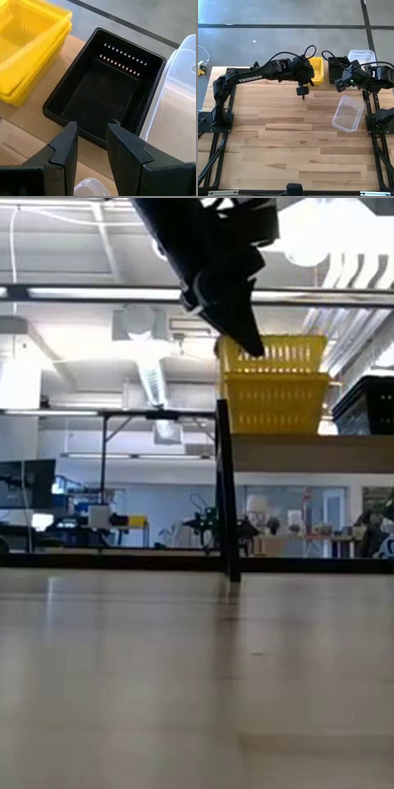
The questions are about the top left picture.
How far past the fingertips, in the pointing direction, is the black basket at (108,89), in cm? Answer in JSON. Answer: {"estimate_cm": 17.6}
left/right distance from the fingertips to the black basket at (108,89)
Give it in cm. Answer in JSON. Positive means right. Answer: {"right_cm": 4.2}
